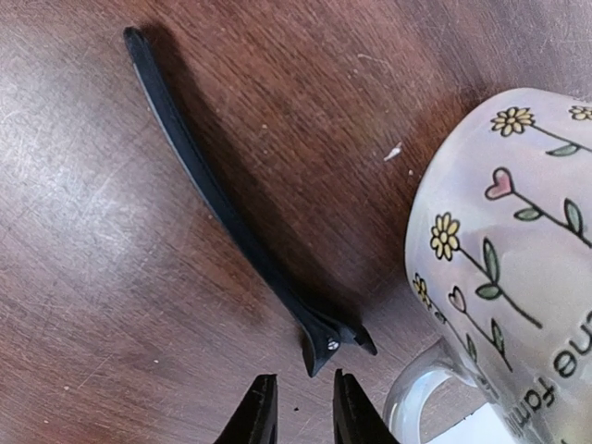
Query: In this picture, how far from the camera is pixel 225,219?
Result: Around 7.6cm
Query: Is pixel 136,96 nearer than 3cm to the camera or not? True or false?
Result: False
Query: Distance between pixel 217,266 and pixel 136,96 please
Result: Around 5.0cm
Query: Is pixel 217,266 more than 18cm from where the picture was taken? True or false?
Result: False
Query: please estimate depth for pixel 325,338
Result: Around 10.3cm
